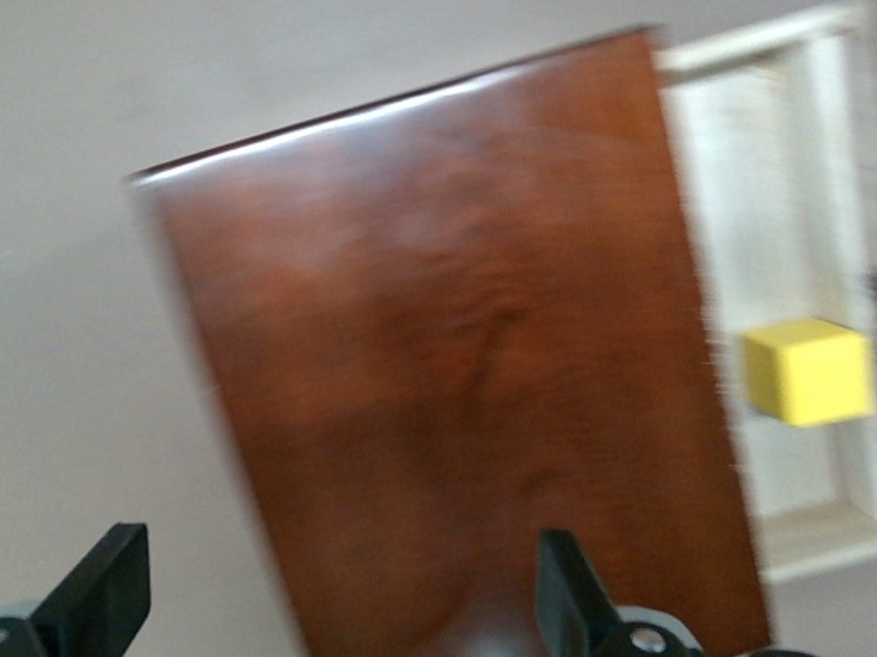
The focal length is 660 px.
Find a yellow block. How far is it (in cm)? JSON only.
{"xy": [808, 366], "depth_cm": 38.3}
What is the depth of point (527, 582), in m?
0.356
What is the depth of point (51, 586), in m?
0.586
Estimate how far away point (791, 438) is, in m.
0.444
